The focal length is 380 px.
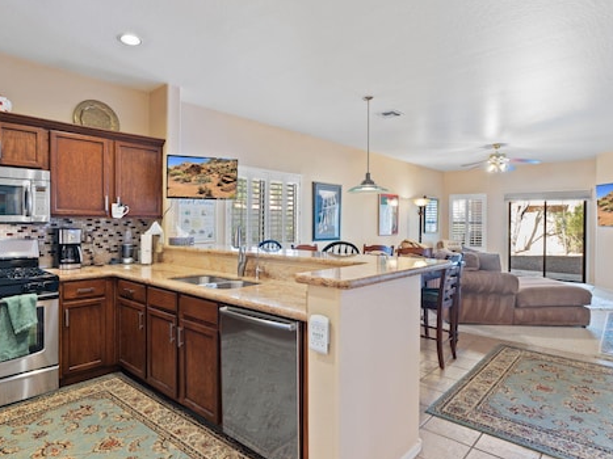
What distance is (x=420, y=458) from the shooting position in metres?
2.23

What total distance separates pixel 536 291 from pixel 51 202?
549 centimetres

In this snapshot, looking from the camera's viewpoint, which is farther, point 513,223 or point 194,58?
point 513,223

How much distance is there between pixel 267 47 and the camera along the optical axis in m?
3.07

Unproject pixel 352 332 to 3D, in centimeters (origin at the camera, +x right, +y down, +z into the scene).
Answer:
(20, 45, 171)

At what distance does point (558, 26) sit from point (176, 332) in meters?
3.40

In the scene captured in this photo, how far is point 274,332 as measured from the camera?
1917 mm

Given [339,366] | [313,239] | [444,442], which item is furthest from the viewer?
[313,239]

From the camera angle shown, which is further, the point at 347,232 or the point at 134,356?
the point at 347,232

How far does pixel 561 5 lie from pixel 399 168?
20.2ft

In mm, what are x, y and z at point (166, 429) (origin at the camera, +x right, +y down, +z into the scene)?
(-897, 1269, 2382)

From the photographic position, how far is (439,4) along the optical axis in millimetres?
2470

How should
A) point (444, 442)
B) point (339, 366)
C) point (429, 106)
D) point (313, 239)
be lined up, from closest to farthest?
point (339, 366), point (444, 442), point (429, 106), point (313, 239)

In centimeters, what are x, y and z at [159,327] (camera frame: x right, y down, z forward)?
(-106, 70, 268)

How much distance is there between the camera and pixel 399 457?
2107 millimetres

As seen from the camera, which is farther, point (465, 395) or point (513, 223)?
point (513, 223)

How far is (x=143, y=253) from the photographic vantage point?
3.73 metres

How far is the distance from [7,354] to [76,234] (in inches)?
45.3

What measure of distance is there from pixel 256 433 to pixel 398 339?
36.0 inches

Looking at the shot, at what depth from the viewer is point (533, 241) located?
9.40m

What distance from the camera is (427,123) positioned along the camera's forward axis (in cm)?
546

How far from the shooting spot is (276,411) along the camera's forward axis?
6.40 feet

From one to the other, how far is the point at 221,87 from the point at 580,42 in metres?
3.14
